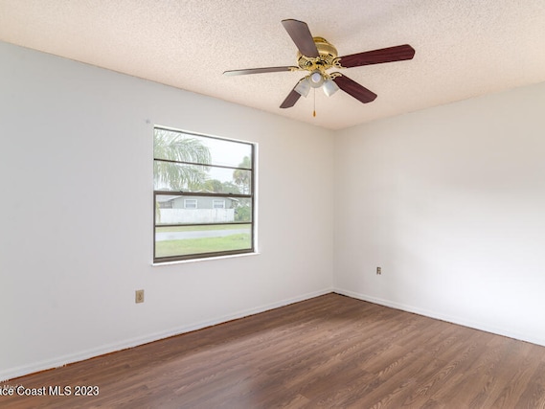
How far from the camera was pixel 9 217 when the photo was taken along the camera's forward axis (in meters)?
2.41

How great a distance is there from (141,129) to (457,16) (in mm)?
2700

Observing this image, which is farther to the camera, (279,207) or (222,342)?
(279,207)

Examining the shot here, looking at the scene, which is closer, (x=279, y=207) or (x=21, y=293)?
(x=21, y=293)

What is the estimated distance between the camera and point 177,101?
322 cm

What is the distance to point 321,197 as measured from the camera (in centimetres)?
464

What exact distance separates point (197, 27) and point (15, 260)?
7.17 ft

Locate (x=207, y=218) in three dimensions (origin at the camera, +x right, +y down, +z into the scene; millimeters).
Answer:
(-722, 161, 3499)

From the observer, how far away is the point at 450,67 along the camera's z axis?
103 inches

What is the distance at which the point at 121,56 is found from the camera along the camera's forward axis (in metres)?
2.59

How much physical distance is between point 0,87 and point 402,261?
4.30m

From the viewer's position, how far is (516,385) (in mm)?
2210

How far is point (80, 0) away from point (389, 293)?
4197 millimetres

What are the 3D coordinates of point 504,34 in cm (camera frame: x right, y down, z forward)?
(162, -119, 210)

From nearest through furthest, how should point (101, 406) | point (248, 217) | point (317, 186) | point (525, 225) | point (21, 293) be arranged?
point (101, 406) → point (21, 293) → point (525, 225) → point (248, 217) → point (317, 186)

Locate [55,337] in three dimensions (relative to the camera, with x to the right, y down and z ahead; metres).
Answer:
(-1.73, 1.06, 2.55)

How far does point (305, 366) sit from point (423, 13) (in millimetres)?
2684

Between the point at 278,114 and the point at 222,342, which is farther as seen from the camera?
the point at 278,114

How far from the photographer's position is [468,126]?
11.0 ft

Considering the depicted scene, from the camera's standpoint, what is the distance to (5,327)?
2.38 m

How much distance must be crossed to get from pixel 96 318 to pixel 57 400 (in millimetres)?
706

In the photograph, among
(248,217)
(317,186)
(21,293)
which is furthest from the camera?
(317,186)

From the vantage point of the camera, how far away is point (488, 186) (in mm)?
3188
